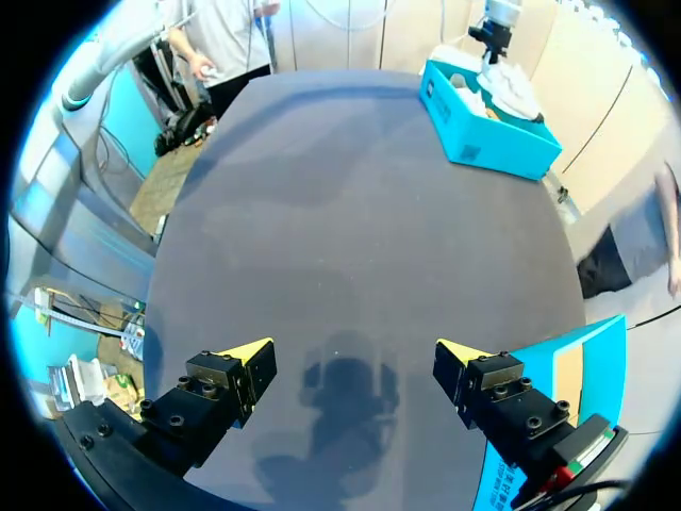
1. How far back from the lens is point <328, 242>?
approximately 0.359 m
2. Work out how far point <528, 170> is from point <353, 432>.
approximately 0.677 m
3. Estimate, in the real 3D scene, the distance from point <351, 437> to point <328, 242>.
approximately 0.305 m
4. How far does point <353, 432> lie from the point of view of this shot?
approximately 0.252 m
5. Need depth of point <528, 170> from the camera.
approximately 0.418 m
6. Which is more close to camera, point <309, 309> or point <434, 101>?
point <309, 309>
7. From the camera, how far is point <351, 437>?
approximately 0.249 m
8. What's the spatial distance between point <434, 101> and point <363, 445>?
approximately 0.750 m
